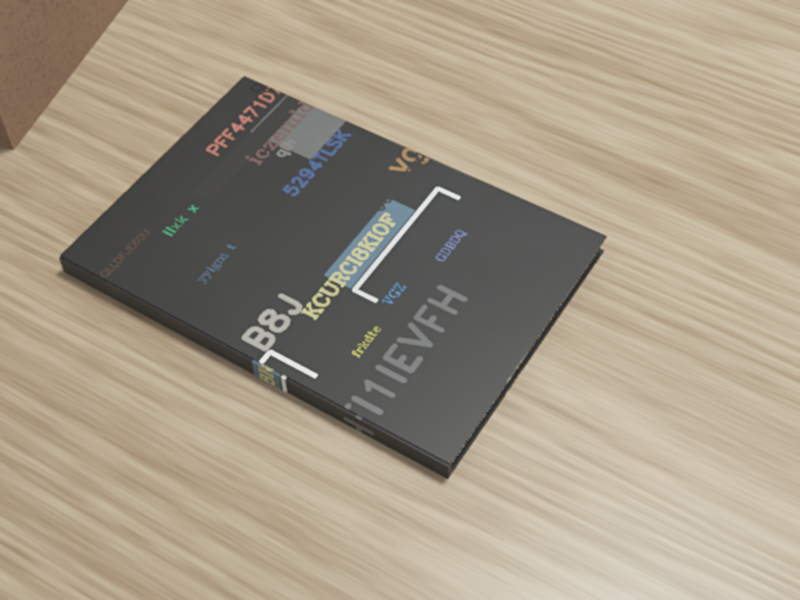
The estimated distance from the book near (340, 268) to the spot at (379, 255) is 17 mm.
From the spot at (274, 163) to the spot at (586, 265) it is 142 mm.
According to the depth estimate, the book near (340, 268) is 500 mm from the camera.
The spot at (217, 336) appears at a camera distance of 480 mm.
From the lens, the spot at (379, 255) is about 504 mm away.
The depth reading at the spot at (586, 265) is 499 mm.
